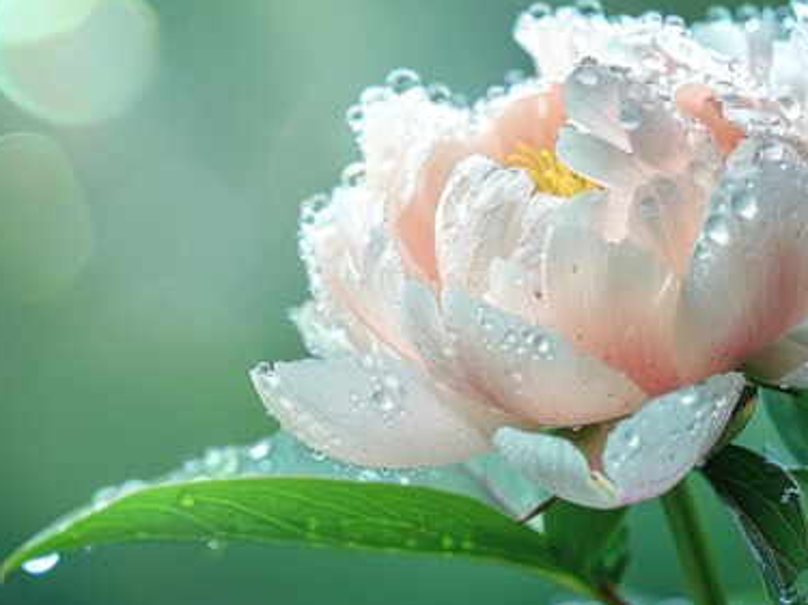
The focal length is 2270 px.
Depth to the peony flower, please. Measure in cm. Round it. -> About 33 centimetres.
